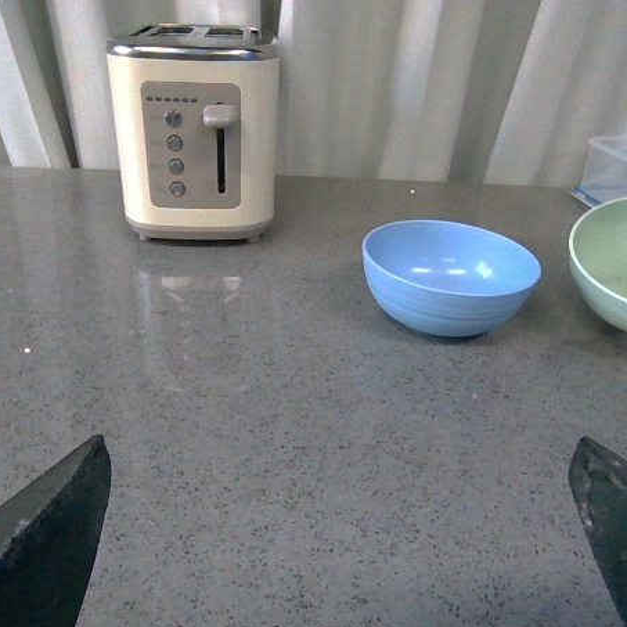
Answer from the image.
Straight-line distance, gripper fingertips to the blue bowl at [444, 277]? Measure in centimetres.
41.8

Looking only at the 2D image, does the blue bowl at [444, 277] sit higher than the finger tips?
yes

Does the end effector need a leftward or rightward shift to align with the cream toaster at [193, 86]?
left

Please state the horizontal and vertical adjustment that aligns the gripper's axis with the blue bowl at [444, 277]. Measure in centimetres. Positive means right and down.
(13.5, 12.7)

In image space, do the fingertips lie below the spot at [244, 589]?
no

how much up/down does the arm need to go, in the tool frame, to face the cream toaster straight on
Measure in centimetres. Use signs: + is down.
-2.2

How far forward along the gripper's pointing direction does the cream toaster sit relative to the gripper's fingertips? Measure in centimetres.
43.6

